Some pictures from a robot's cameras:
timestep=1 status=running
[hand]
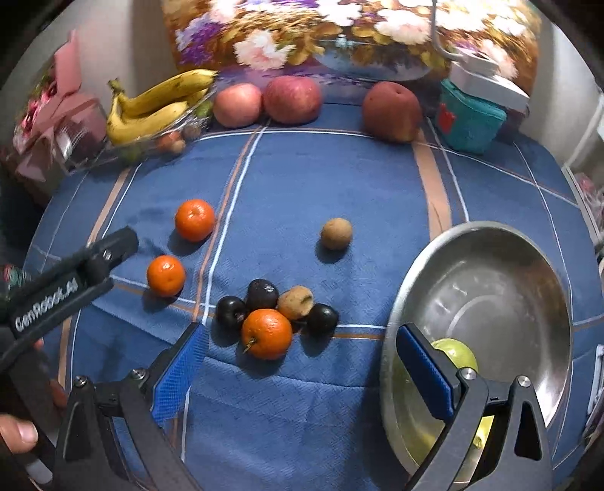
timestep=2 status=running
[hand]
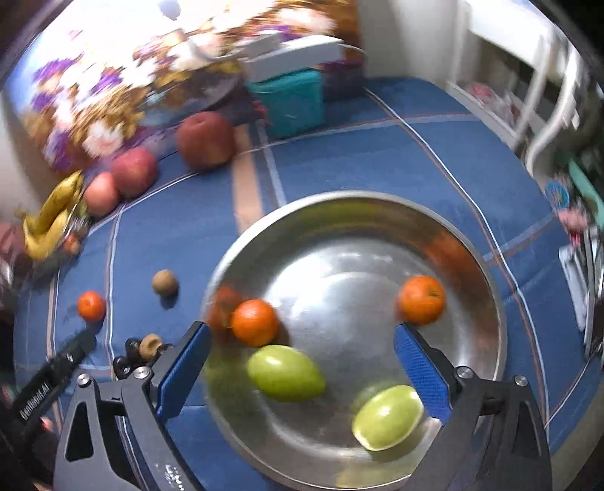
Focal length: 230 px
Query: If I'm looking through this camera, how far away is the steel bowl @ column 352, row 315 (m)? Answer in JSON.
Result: {"estimate_m": 0.175}
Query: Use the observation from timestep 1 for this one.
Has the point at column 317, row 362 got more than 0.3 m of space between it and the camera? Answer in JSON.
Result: {"estimate": false}
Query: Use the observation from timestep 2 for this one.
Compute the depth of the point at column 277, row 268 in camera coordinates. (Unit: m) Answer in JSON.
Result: {"estimate_m": 0.192}
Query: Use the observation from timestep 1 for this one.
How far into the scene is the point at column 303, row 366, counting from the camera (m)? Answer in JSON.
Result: {"estimate_m": 0.157}
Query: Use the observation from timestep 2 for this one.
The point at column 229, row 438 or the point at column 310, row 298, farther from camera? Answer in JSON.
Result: {"estimate": "point at column 310, row 298"}
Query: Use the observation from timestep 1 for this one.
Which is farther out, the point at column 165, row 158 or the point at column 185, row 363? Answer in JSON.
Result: {"estimate": "point at column 165, row 158"}
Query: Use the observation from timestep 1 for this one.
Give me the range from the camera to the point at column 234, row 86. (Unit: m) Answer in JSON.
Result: {"estimate_m": 0.241}
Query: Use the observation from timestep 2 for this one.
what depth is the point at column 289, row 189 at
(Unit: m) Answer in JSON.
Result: {"estimate_m": 0.224}
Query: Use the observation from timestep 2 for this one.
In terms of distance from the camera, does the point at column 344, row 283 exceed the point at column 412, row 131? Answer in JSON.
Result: {"estimate": false}
